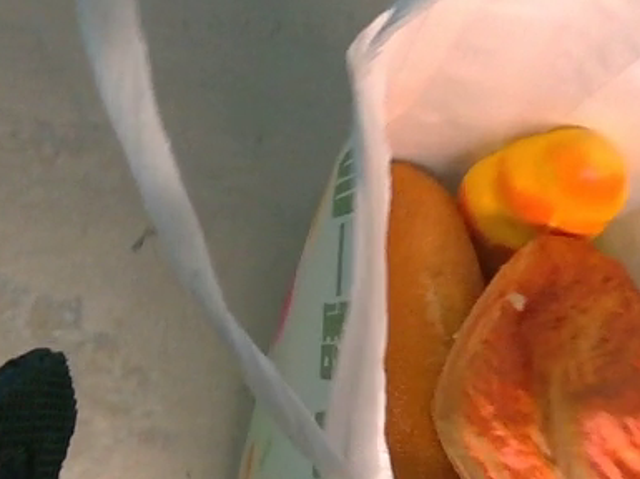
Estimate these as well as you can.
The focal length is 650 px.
If the bag handle at (118, 57) were picked up and set down at the yellow-orange bun at (562, 183), which way would it have moved across the image: left or right?
Right.
In camera depth, does carrying the brown croissant at (572, 414) to the bag handle at (118, 57) take it farther from the lens or closer to the lens?
Farther.
Using the yellow-orange bun at (562, 183) as the anchor, which vertical direction in the image is the long roll at (426, 308)? Answer up or down.
Down.
